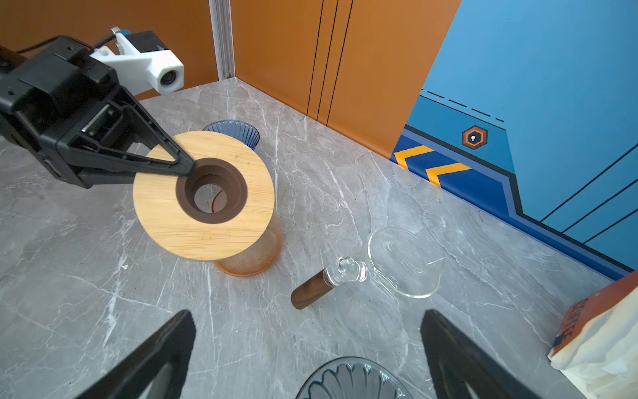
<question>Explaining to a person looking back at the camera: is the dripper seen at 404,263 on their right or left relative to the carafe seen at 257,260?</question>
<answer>left</answer>
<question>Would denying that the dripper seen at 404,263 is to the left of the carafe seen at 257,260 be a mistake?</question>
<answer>no</answer>
